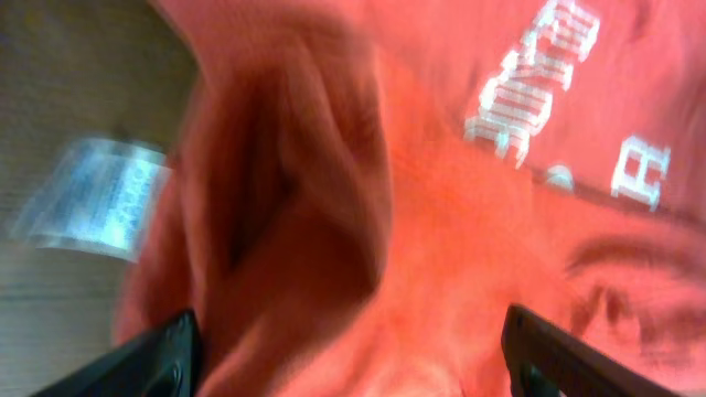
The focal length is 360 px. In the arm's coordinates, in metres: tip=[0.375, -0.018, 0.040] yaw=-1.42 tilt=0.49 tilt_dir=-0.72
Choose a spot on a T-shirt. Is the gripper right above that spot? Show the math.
T-shirt: at (437, 159)
Going straight down, the gripper lands at: (302, 266)
Offset right in the image ≈ 0.063 m
Offset up in the image ≈ 0.042 m
Image right, in the arm's axes = (cos(yaw), sin(yaw)) = (cos(-1.42), sin(-1.42)) = (0.150, -0.989)
Image up, in the arm's axes = (-sin(yaw), cos(yaw)) = (0.989, 0.150)
Move = offset right × image right + offset up × image up = 0.063 × (0.150, -0.989) + 0.042 × (0.989, 0.150) = (0.051, -0.056) m
Target = tip + move = (0.375, -0.018) + (0.051, -0.056) = (0.426, -0.074) m
Distance to move = √(0.051² + (-0.056)²) = 0.076 m
Lined up (within 0.02 m)? 0.076 ≥ 0.02, so no
